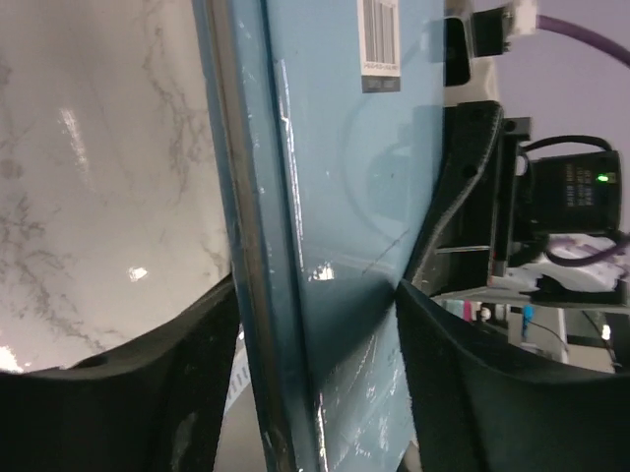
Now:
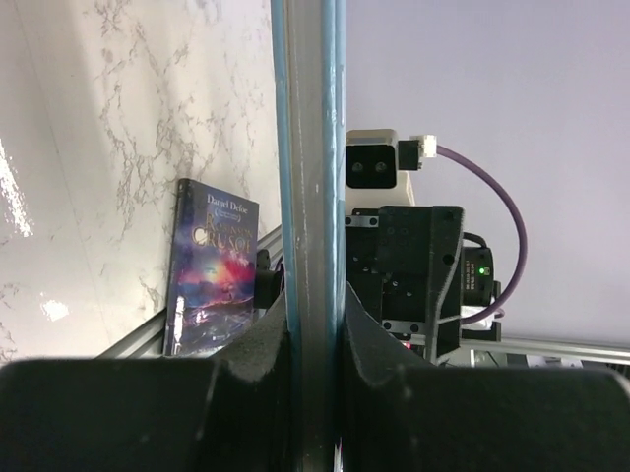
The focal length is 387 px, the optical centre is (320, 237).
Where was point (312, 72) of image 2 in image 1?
moved
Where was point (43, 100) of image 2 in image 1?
[79, 49]
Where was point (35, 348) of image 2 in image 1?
[102, 320]
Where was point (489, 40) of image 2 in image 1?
out of view
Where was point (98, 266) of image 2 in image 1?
[157, 232]
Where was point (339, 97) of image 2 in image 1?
moved
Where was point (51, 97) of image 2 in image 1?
[87, 46]
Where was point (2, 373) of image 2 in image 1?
on the gripper
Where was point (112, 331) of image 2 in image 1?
[178, 300]
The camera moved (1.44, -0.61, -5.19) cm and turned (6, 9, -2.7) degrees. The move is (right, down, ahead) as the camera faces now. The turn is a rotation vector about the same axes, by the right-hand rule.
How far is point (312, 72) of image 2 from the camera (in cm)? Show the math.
In image 1: it moved, so can't triangulate
Estimated depth ≈ 7.5 cm
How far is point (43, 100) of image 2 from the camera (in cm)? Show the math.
In image 1: (79, 49)
Lens distortion: small
Without the rotation = (79, 49) rotated by (-6, -9, 2.7) degrees = (9, 65)
Parallax in y = 65 − 100 = -35 px
Pixels from centre = 65 − 237 = -172 px
Depth = (focal length × move down − pixels from centre × move ahead) ÷ parallax = (387 × (-0.61) − (-172) × (-5.19)) ÷ (-35) = (-236.07 − 892.68) ÷ (-35) = -1128.75 ÷ (-35) = 32.2 cm
